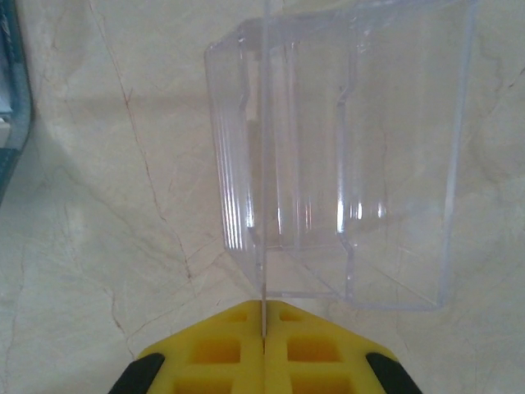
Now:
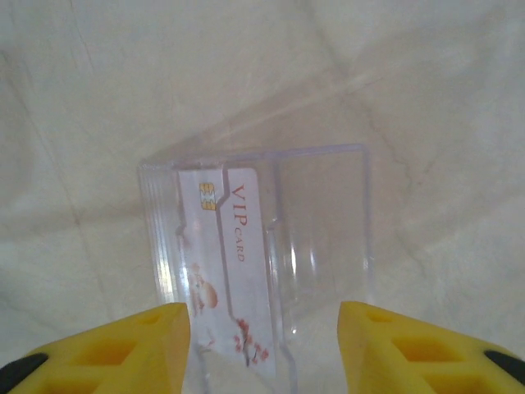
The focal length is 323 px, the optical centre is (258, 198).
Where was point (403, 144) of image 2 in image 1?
[498, 33]
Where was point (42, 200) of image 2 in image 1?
[94, 77]
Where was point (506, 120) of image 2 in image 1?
out of view
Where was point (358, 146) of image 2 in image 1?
[435, 33]
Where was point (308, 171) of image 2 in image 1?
[371, 61]
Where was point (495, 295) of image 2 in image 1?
out of view
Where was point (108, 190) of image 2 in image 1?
[155, 69]
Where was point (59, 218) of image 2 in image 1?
[110, 96]
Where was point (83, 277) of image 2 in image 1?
[131, 158]
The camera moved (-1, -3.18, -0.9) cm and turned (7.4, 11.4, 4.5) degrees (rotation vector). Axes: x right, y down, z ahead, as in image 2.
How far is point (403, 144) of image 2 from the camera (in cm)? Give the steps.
In image 1: (498, 33)
Lens distortion: small
Without the rotation = (498, 33) rotated by (-7.4, -11.4, -4.5) degrees = (391, 84)
Shift in y = 84 - 144 = -60 px
Pixels from centre = 84 - 198 = -114 px
Depth = (focal length * move down - pixels from centre * move ahead) / shift = (323 * (-3.18) - (-114) * (-0.9)) / (-60) = (-1027.14 - 102.6) / (-60) = -1129.74 / (-60) = 18.8 cm
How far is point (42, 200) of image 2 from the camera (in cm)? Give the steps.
In image 1: (94, 77)
Lens distortion: small
Without the rotation = (94, 77) rotated by (-7.4, -11.4, -4.5) degrees = (3, 127)
Shift in y = 127 - 200 = -73 px
Pixels from centre = 127 - 198 = -71 px
Depth = (focal length * move down - pixels from centre * move ahead) / shift = (323 * (-3.18) - (-71) * (-0.9)) / (-73) = (-1027.14 - 63.9) / (-73) = -1091.04 / (-73) = 14.9 cm
